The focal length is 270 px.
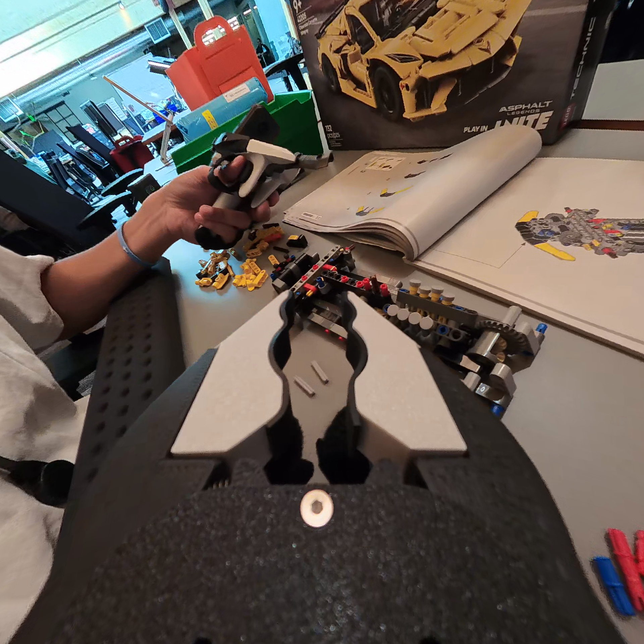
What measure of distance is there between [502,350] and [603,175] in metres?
0.214

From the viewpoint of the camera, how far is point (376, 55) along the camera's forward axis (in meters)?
0.367

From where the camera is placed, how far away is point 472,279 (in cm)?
21.6

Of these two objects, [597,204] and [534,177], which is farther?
[534,177]

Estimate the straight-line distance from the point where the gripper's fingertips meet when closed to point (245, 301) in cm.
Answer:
18.5

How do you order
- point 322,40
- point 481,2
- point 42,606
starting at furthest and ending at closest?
point 322,40
point 481,2
point 42,606

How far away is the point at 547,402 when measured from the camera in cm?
14.9

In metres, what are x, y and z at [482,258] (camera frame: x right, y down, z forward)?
(0.134, -0.053, 0.225)

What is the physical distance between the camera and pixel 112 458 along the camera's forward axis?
0.202 ft

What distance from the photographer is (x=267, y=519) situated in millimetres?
48

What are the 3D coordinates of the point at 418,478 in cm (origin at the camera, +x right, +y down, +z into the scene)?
(2.2, 3.5, 6.1)

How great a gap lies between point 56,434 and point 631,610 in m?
0.398

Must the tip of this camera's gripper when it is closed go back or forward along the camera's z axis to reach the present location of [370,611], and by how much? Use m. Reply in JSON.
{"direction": "back", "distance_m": 0.114}

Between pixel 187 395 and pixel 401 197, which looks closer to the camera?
pixel 187 395

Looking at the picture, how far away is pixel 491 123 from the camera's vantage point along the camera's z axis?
0.324 m

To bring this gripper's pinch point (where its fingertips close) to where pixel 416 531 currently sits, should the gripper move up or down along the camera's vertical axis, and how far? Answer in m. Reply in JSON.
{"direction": "down", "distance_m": 0.051}

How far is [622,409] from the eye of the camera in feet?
0.447

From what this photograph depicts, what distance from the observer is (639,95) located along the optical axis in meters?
0.300

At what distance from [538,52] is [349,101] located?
0.266 meters

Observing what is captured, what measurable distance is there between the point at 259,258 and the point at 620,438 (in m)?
0.362

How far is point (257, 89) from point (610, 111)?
1.167m

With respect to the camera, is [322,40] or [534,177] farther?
[322,40]

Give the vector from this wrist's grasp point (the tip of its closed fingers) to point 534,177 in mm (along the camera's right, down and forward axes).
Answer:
(212, -128, 116)

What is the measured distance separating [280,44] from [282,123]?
596.0 centimetres

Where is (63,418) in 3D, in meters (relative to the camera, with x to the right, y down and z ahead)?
(-0.269, 0.100, 0.280)

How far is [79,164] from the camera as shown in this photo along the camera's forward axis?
13.604 ft

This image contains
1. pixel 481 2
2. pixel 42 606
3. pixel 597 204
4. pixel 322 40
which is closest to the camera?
pixel 42 606
